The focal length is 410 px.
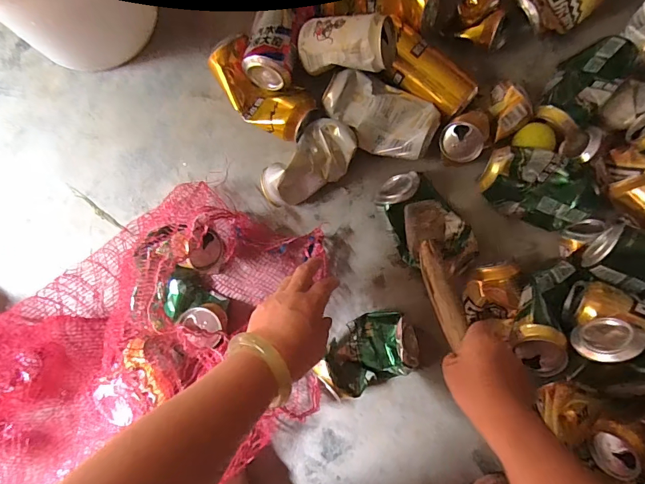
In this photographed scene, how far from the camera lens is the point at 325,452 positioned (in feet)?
1.791

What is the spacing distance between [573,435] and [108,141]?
730 millimetres

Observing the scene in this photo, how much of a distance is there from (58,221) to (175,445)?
0.438 m

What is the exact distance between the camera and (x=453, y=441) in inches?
21.68

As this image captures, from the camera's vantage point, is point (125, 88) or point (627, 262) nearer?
point (627, 262)

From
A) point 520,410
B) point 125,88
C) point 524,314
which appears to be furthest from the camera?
point 125,88

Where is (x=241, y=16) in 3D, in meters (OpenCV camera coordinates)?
(-0.119, -0.331, 0.602)

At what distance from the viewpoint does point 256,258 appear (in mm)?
574

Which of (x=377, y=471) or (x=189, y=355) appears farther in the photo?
(x=377, y=471)

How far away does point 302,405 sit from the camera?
542mm

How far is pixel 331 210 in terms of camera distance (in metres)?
0.578

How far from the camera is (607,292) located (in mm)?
459

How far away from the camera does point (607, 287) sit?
1.520ft

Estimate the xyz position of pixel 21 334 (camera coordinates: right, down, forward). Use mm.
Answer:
(-356, 110, 486)

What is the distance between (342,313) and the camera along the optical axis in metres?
0.564

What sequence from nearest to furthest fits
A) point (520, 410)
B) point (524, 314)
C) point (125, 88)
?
point (520, 410), point (524, 314), point (125, 88)

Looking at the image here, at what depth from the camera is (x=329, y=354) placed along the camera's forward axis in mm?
524

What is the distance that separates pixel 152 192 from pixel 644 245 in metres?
0.624

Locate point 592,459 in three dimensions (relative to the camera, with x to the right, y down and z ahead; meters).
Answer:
(0.320, 0.258, 0.485)

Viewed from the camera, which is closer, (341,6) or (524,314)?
(524,314)

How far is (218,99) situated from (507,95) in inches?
15.95

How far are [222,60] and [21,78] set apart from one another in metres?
0.307

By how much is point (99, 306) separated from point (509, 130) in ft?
1.939
